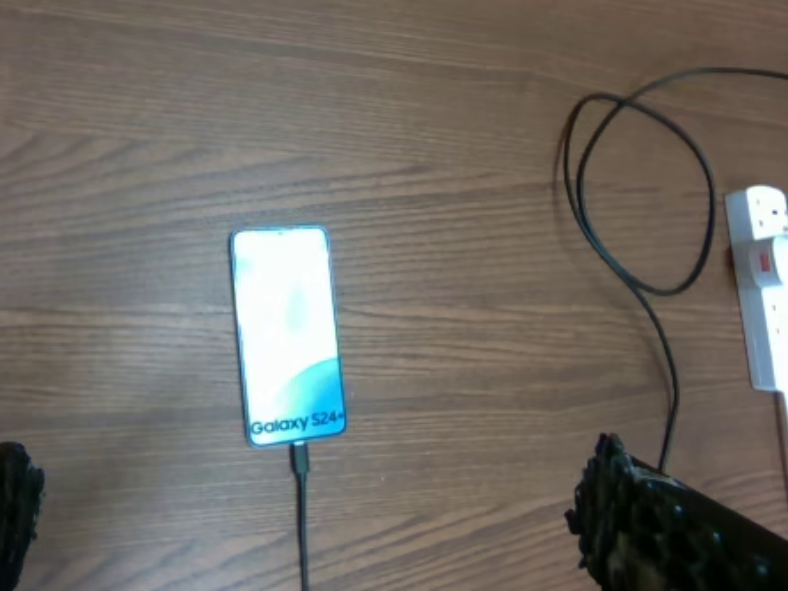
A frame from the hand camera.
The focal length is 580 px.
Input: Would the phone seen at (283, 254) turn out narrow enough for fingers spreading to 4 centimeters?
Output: no
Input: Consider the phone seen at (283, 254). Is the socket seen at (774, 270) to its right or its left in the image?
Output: right
